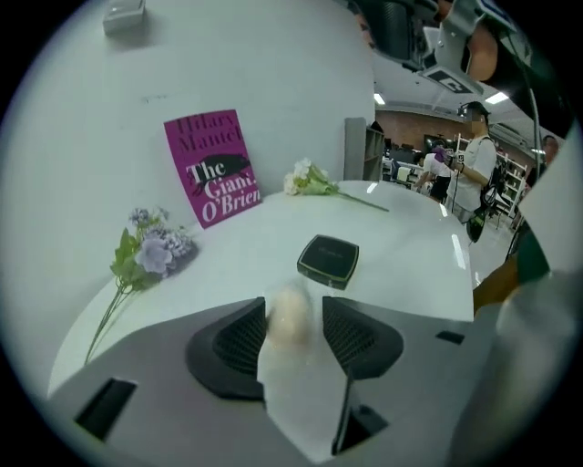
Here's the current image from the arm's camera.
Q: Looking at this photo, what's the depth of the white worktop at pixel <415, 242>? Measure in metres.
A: 0.178 m
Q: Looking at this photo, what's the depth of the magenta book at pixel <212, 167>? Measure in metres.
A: 0.252 m
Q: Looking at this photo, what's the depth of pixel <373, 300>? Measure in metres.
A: 0.122 m
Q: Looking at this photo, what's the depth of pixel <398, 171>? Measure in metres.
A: 2.217 m
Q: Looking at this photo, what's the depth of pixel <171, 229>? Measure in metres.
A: 0.175 m
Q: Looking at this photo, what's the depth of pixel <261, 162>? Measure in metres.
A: 0.396 m
